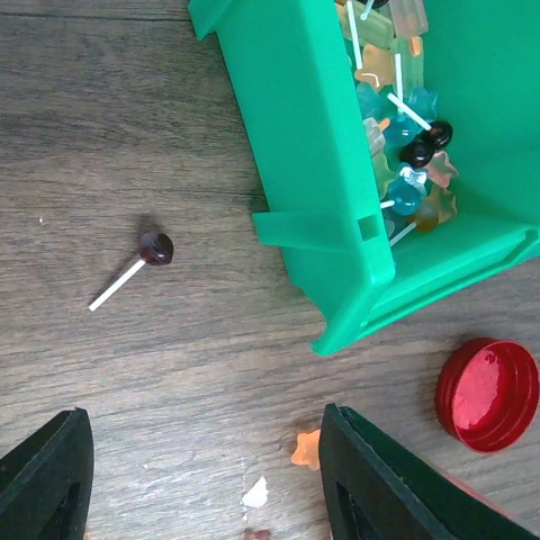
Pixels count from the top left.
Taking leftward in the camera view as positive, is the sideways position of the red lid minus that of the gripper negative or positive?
negative
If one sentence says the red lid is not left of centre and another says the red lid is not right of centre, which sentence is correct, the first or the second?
the first
